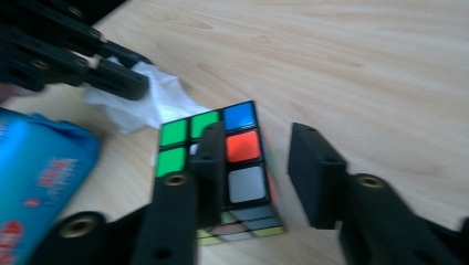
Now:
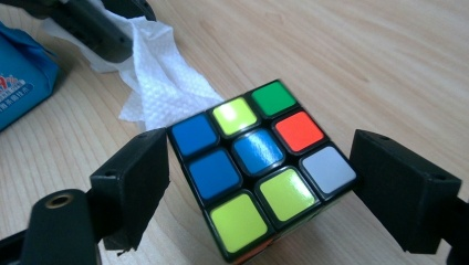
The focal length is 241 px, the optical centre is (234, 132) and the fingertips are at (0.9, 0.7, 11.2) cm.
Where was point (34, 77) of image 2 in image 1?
[80, 153]
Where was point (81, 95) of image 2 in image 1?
[119, 157]
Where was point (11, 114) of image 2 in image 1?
[70, 188]
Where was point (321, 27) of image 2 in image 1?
[304, 32]
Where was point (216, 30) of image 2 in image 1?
[213, 67]
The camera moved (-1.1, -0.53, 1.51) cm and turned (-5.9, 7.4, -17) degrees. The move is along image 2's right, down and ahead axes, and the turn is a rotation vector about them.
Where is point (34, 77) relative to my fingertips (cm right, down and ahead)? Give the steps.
Same point in image 1: (80, 153)
Lens distortion: small
Without the rotation = (80, 153) rotated by (5.9, -7.4, 17) degrees = (36, 74)
Shift in y = 74 - 77 = -3 px, too small to triangulate
Depth: about 16.5 cm
Right of the camera = (x - centre x) * depth / focal length = (34 - 234) * 16.5 / 241 = -13.7 cm
Down from the camera = (y - centre y) * depth / focal length = (77 - 132) * 16.5 / 241 = -3.8 cm
From the fingertips = (right, down, depth) - fingertips = (-13.7, -3.8, 16.5) - (0.9, 0.7, 11.2) = (-14.6, -4.5, 5.3) cm
Is that point where the fingertips would close? no
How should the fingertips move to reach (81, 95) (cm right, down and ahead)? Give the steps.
Same point in image 1: (119, 157)
Lens distortion: small
Without the rotation = (119, 157) rotated by (5.9, -7.4, 17) degrees = (79, 91)
Shift in y = 91 - 95 = -4 px, too small to triangulate
Depth: about 18.2 cm
Right of the camera = (x - centre x) * depth / focal length = (81 - 234) * 18.2 / 241 = -11.6 cm
Down from the camera = (y - centre y) * depth / focal length = (95 - 132) * 18.2 / 241 = -2.8 cm
From the fingertips = (right, down, depth) - fingertips = (-11.6, -2.8, 18.2) - (0.9, 0.7, 11.2) = (-12.5, -3.5, 7.0) cm
Is that point where the fingertips would close? no
